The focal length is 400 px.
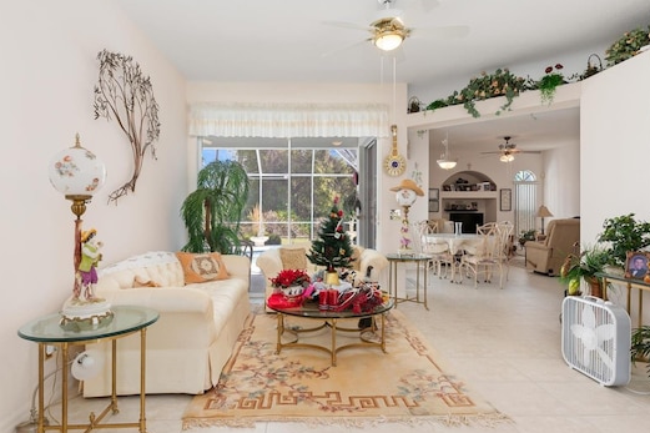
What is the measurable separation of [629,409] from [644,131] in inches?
99.1

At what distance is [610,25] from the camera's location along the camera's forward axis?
4227 millimetres

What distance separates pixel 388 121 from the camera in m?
5.87

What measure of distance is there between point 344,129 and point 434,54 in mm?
1523

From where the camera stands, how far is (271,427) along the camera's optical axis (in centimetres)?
235

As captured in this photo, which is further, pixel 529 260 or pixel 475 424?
pixel 529 260

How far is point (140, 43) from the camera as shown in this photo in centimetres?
413

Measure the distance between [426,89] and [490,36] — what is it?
1867mm

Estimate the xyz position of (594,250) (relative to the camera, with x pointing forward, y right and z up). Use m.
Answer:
(3.95, 2.59, -0.32)

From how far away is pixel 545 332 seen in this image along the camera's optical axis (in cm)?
421

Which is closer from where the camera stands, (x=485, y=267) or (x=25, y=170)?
(x=25, y=170)

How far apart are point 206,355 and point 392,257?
9.34ft

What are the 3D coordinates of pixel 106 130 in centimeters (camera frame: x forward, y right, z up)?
(342, -187, 74)

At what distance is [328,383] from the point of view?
2.94m

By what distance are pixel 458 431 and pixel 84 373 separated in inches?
84.6

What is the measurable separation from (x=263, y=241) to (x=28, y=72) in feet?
14.8

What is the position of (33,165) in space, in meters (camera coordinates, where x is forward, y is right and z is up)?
(2.46, -1.81, 0.32)

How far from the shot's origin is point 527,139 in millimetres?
9480

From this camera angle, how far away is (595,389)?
2868mm

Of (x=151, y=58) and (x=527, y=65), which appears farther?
(x=527, y=65)

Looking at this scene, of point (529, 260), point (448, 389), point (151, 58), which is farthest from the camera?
point (529, 260)

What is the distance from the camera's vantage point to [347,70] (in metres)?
5.34

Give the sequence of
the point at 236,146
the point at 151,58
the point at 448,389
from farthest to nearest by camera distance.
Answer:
the point at 236,146 > the point at 151,58 > the point at 448,389
